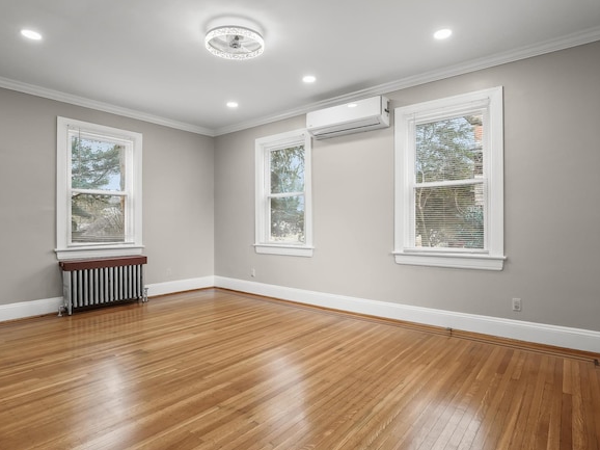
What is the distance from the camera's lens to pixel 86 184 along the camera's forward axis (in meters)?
4.94

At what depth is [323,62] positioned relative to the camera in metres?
3.78

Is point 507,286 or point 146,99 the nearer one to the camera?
point 507,286

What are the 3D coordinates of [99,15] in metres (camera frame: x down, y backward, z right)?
(-1.70, -2.89, -1.63)

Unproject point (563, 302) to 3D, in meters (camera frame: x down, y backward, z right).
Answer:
(0.72, -3.26, 2.41)

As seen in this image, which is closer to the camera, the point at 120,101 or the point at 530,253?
the point at 530,253

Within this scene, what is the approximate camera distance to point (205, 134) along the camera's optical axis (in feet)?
20.9

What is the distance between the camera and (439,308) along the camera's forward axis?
12.9 ft

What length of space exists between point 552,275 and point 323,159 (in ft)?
9.73

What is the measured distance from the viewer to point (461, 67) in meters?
3.81

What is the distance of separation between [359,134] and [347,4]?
6.32 ft

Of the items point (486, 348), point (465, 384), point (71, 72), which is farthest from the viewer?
point (71, 72)

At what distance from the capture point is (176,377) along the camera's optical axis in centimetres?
263

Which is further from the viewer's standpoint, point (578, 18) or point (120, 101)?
point (120, 101)

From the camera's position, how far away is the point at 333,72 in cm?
402

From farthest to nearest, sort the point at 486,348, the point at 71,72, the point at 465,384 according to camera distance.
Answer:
the point at 71,72 → the point at 486,348 → the point at 465,384

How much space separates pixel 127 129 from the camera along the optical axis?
5.32 m

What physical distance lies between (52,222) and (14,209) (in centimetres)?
43

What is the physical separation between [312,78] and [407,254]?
233cm

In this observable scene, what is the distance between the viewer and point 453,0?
8.99 feet

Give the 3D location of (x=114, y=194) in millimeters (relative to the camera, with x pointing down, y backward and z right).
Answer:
(-444, -5223, -2745)

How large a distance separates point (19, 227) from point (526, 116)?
577cm

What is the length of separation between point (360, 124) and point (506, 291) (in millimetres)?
2464
